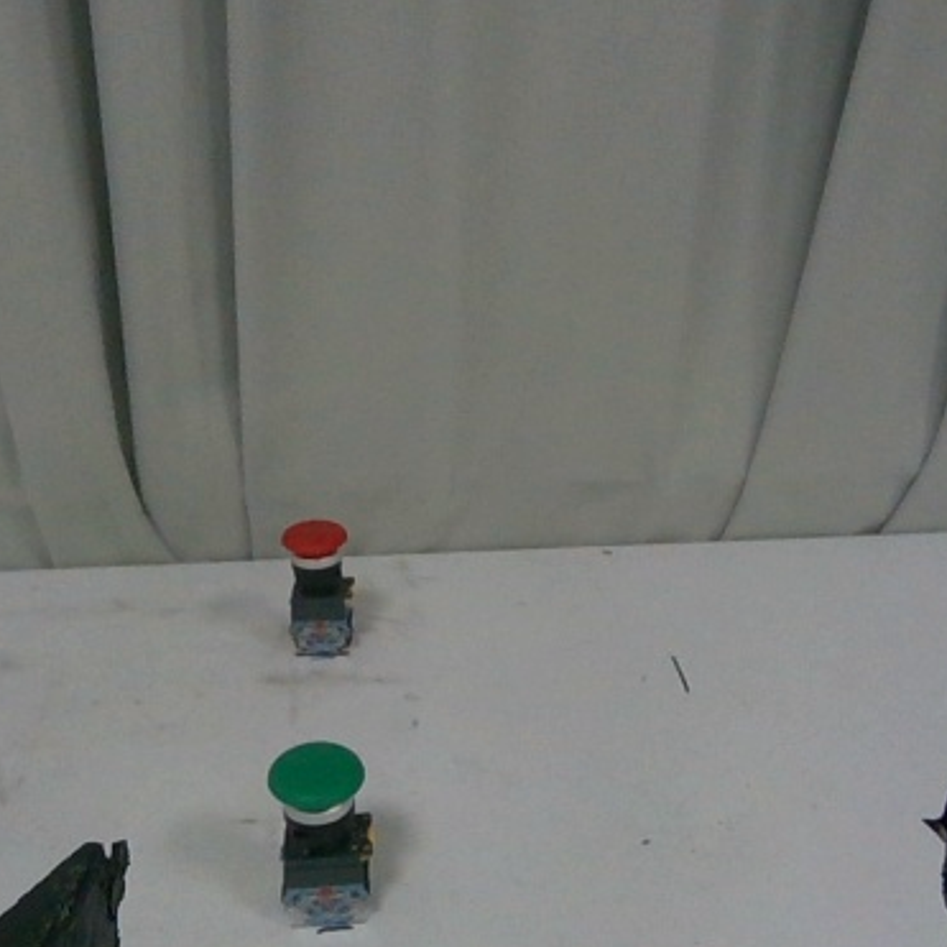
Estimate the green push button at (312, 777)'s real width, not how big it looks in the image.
3.7 centimeters
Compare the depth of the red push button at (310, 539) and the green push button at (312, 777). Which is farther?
The red push button
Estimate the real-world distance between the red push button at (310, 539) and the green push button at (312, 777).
21.3 centimeters
